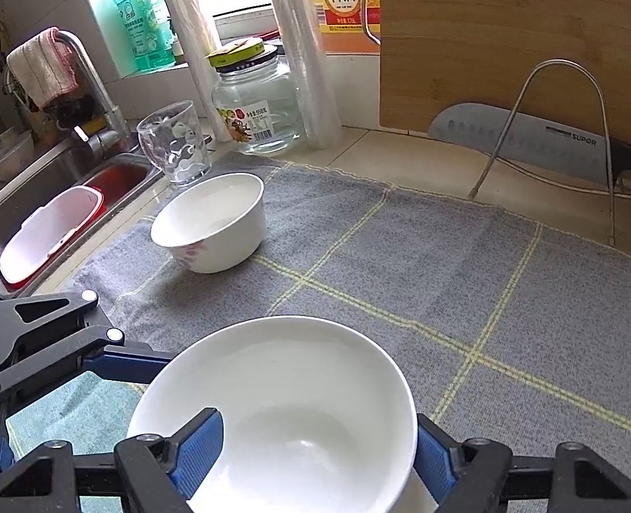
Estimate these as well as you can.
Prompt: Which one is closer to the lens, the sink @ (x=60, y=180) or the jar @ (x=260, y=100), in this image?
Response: The jar.

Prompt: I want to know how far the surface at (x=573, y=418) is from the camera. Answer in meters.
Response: Around 0.217 meters.

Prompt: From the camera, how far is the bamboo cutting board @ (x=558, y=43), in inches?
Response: Around 11.6 inches.

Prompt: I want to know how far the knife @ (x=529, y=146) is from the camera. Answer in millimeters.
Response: Around 342 millimeters.

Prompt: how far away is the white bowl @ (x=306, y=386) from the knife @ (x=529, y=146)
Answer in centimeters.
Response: Around 30.9 centimeters.

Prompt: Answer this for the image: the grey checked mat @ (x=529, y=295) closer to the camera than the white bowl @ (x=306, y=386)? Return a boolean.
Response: False

